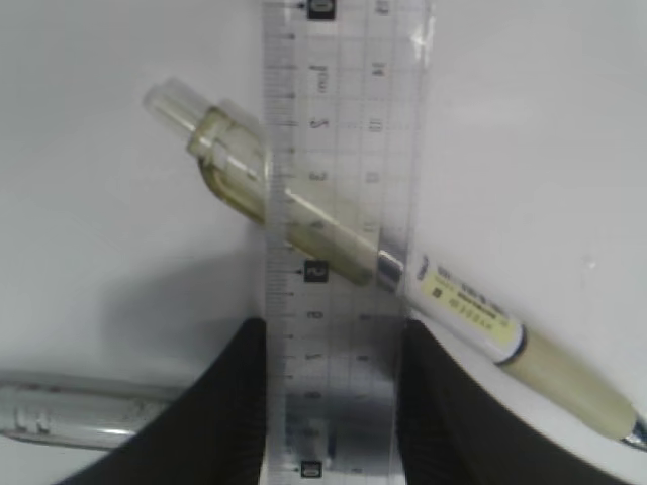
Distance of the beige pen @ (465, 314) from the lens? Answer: approximately 109 mm
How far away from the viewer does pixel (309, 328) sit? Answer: approximately 110 mm
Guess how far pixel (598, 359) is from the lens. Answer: approximately 123 mm
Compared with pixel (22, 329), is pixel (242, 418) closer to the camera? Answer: yes
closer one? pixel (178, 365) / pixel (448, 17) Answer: pixel (448, 17)
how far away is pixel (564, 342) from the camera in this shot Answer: approximately 121 mm
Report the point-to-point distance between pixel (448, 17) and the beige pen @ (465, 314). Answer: approximately 62 mm
